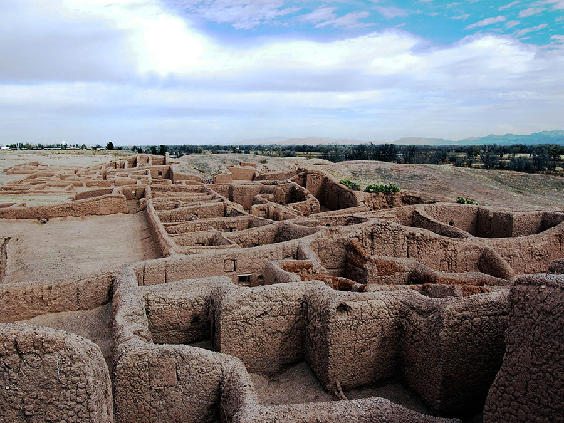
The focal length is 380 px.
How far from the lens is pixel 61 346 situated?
3.37 metres

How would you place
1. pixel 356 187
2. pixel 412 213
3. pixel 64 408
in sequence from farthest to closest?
pixel 356 187, pixel 412 213, pixel 64 408

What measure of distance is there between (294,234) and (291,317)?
435 centimetres

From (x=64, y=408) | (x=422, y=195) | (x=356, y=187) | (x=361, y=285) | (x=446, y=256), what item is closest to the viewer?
(x=64, y=408)

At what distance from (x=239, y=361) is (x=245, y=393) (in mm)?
604

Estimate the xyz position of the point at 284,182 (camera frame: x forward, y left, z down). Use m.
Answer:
(19.27, -0.14, -1.45)

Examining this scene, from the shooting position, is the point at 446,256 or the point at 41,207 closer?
the point at 446,256

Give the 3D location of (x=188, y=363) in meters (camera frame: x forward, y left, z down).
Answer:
(4.45, 1.08, 1.77)

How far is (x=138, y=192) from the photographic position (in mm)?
17422

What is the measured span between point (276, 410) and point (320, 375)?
69.2 inches

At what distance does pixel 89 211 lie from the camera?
1427 cm

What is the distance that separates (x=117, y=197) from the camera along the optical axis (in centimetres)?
1483

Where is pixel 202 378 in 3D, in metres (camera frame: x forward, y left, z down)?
(4.50, 0.93, 1.96)

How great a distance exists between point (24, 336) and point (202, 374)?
1949 mm

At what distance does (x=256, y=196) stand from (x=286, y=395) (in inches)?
456

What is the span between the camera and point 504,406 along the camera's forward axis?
3.90m

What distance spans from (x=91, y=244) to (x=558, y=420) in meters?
11.0

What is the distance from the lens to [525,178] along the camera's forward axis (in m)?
30.6

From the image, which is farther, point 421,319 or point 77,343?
point 421,319

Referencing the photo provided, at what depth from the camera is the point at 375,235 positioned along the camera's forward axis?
9.56m

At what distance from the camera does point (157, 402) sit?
447 cm

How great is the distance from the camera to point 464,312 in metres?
4.84

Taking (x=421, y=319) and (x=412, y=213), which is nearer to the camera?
(x=421, y=319)
